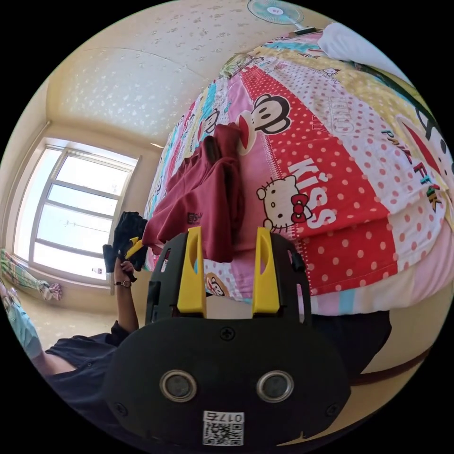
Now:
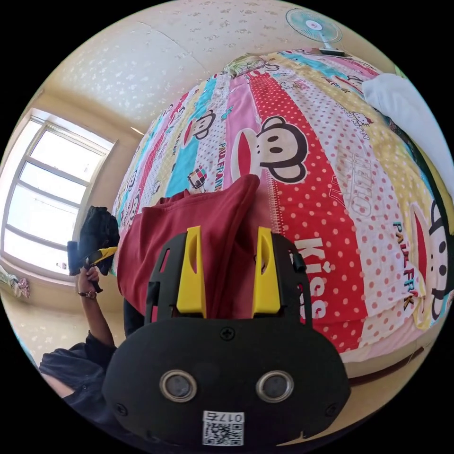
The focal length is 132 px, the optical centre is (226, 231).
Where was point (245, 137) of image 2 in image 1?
[242, 117]
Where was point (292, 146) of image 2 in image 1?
[277, 109]
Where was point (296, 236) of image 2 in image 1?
[288, 163]
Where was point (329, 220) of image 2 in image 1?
[315, 143]
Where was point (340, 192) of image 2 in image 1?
[321, 123]
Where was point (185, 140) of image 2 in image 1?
[198, 138]
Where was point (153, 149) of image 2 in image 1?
[173, 154]
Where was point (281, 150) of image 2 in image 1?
[269, 114]
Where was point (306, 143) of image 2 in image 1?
[288, 103]
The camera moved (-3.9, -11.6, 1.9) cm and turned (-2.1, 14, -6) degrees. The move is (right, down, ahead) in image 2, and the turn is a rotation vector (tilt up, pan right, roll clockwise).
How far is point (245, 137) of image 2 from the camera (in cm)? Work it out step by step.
Match in image 1: (242, 117)
Lens distortion: too large to triangulate
Depth ≈ 30.1 cm
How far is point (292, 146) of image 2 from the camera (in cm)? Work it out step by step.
Match in image 1: (277, 109)
Lens distortion: too large to triangulate
Depth ≈ 22.3 cm
